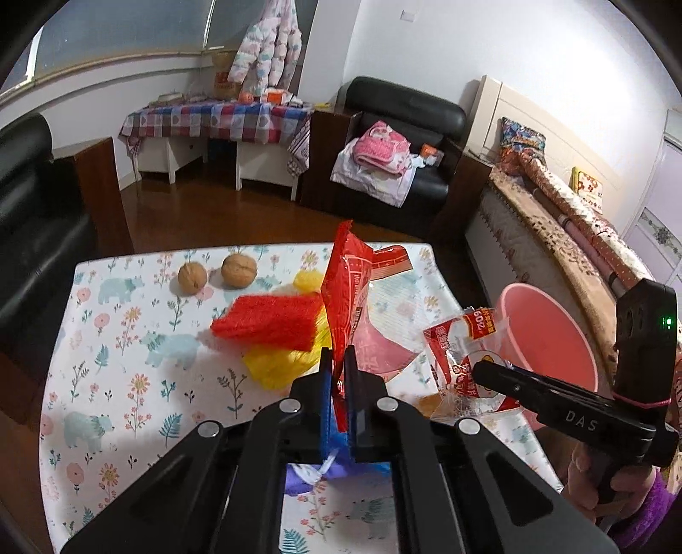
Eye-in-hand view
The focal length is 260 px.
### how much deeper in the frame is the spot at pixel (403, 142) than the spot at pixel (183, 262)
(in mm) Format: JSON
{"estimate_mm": 980}

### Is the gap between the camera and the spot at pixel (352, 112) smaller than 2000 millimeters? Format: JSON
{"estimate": true}

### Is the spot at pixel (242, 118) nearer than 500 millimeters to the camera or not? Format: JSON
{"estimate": false}

